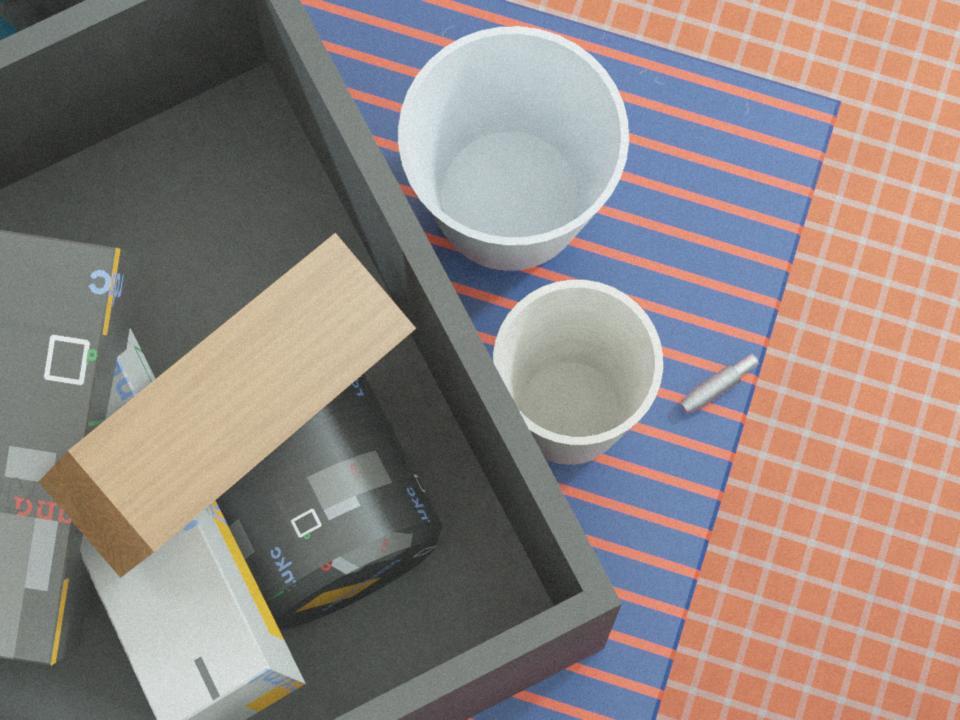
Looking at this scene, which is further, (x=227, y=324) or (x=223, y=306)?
(x=223, y=306)

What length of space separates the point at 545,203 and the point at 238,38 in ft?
0.48

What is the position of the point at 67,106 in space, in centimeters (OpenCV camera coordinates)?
(-16.8, -10.3, 103.7)

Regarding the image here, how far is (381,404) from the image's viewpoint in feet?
3.48

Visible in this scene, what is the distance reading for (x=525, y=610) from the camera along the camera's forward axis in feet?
3.41

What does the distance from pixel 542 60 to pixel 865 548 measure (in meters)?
0.80

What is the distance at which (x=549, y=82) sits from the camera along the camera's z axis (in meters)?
1.05

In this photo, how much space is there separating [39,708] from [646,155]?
0.34 meters

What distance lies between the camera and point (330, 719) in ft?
3.38

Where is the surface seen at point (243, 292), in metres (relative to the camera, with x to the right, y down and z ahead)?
(-0.099, -0.028, 1.073)

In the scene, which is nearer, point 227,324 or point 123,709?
point 227,324

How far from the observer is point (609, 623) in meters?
0.96

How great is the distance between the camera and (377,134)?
109.3 cm

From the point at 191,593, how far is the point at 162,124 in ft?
0.81

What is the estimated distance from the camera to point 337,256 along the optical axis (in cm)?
93.8

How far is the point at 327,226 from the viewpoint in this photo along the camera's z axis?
3.543ft

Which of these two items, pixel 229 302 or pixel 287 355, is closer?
pixel 287 355
